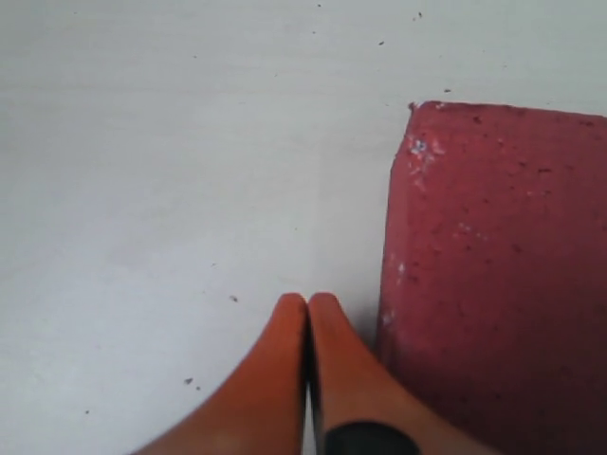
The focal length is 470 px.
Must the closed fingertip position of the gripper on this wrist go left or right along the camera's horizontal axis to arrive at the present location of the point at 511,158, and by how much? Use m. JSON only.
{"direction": "right", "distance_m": 0.051}

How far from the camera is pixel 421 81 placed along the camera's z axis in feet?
0.591

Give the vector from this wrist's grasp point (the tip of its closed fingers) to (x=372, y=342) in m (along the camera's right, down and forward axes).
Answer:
(0.021, 0.011, 0.029)

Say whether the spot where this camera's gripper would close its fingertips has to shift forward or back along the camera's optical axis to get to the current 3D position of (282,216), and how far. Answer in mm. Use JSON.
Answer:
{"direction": "forward", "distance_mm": 44}

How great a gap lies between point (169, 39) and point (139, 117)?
0.118 ft

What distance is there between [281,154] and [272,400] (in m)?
0.111

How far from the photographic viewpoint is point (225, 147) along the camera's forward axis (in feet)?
0.567

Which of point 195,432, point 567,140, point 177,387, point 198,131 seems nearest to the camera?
point 195,432

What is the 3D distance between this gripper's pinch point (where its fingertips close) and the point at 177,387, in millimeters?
54

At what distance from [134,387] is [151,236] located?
48 mm

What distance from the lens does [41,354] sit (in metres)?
0.151

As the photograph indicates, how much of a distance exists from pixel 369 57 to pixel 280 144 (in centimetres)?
5.1

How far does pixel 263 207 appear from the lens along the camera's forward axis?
6.49 inches

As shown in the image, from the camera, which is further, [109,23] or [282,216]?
[109,23]

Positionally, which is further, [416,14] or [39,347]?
[416,14]

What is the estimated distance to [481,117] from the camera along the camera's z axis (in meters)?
0.123

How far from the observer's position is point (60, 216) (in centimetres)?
16.5

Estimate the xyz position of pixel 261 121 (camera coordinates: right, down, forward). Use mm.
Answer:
(-15, -32, 176)

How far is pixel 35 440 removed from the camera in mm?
142

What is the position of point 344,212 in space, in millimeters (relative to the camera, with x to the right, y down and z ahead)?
(15, 2, 163)

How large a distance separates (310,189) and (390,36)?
0.072 meters

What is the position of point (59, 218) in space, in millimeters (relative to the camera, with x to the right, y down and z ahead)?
(-85, 4, 165)

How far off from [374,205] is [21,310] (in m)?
0.123

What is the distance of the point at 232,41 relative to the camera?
188mm

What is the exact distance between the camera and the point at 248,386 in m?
0.076

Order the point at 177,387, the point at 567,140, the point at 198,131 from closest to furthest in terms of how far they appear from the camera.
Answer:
the point at 567,140, the point at 177,387, the point at 198,131

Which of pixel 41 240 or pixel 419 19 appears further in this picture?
pixel 419 19
